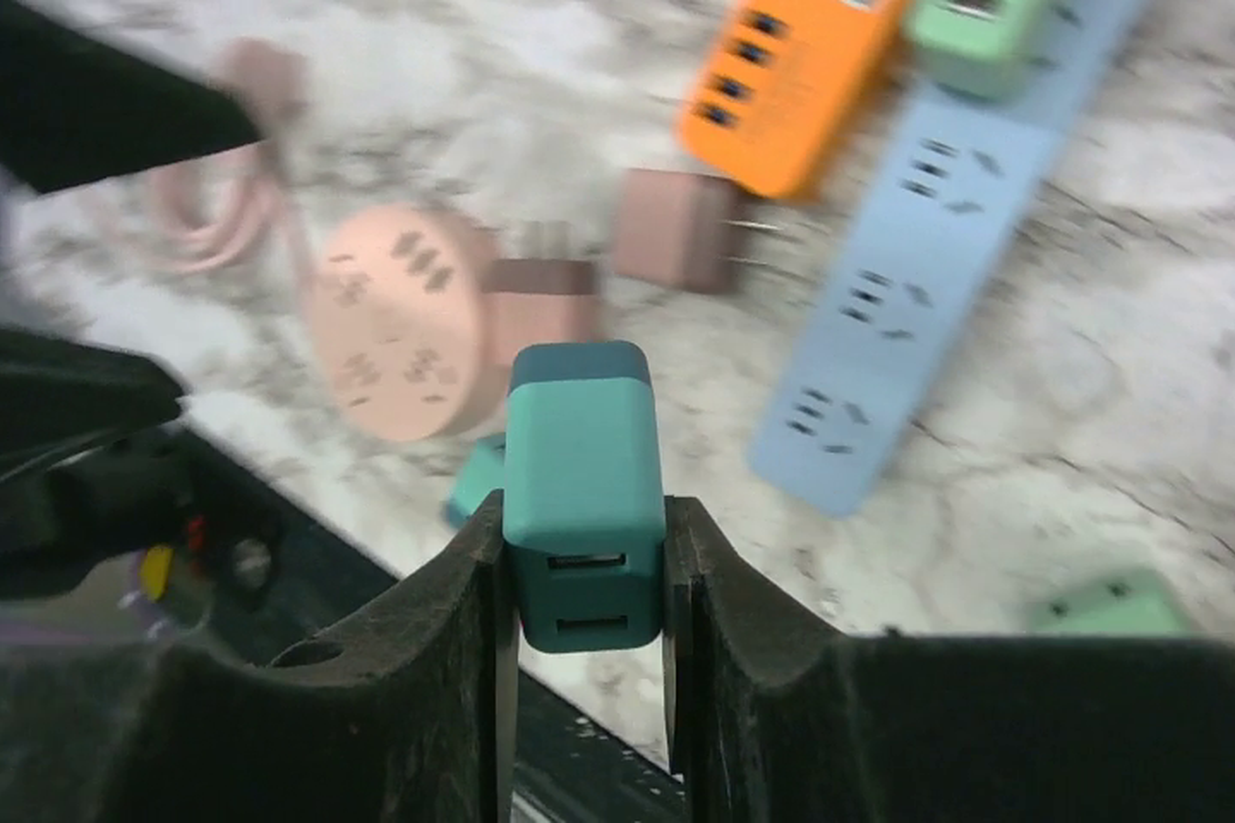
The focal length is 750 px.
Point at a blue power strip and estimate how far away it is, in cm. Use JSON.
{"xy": [973, 150], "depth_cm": 21.6}
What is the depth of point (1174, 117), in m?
0.216
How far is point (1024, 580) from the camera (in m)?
0.252
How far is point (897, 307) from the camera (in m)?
0.233
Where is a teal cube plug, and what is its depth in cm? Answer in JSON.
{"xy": [584, 522], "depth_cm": 11.4}
